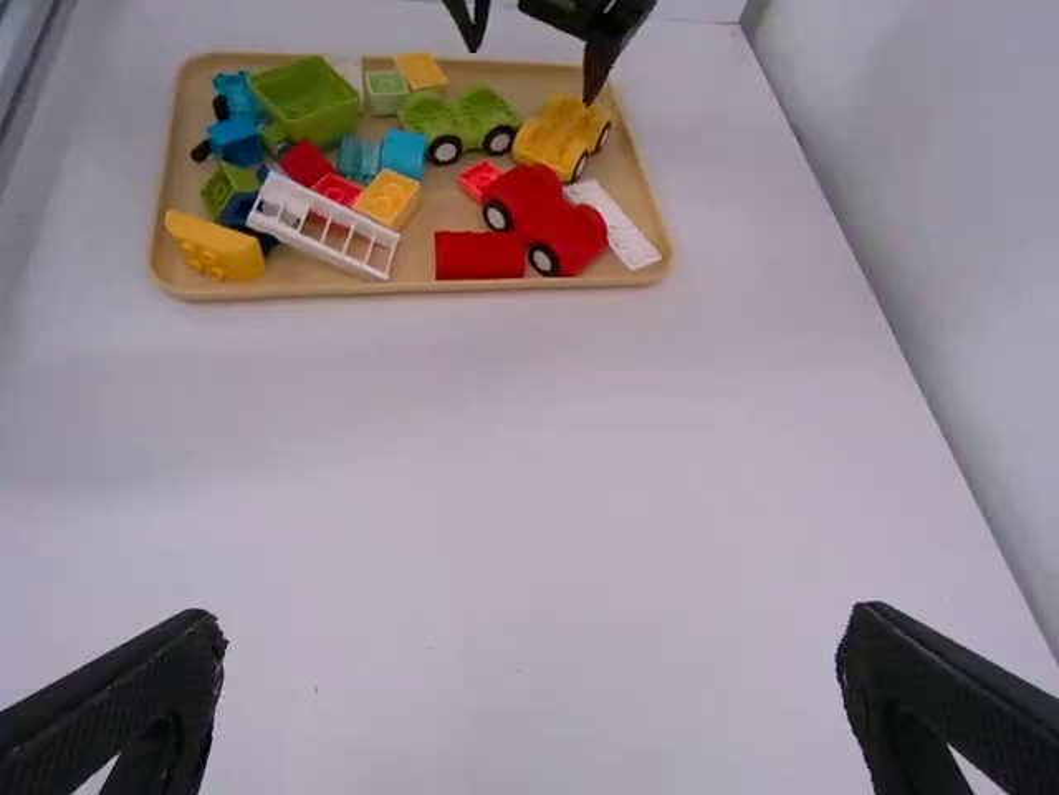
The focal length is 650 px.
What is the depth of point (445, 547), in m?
0.377
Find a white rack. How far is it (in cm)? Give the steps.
Location: (321, 226)
Endpoints: (259, 194), (392, 260)
Span in pixels = √((392 - 259)² + (260 - 194)²) = 148 px
Real span ≈ 9.7 cm
Distance from the camera = focal length × real span / span in pixels = 650 × 9.7 / 148 = 42.6 cm
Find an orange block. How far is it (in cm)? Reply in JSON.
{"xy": [388, 199], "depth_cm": 47.4}
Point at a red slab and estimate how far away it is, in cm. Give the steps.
Location: (480, 257)
Endpoints: (436, 255), (525, 255)
Span in pixels = 525 - 436 = 89 px
Real span ≈ 6.4 cm
Distance from the camera = focal length × real span / span in pixels = 650 × 6.4 / 89 = 46.7 cm
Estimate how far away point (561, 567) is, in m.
0.381
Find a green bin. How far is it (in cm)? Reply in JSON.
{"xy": [311, 101], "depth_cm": 51.1}
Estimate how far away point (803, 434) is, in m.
0.457
